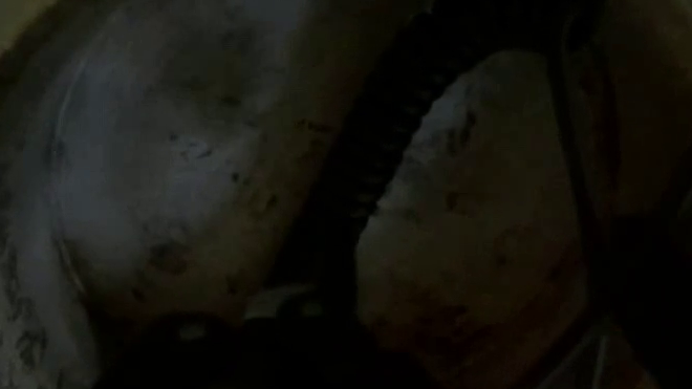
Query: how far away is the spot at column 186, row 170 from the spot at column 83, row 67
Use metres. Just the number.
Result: 0.032
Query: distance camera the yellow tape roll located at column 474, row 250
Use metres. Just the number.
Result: No yellow tape roll visible.
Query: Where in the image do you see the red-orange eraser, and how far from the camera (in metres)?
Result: No red-orange eraser in view.
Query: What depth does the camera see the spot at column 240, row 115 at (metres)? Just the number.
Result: 0.172
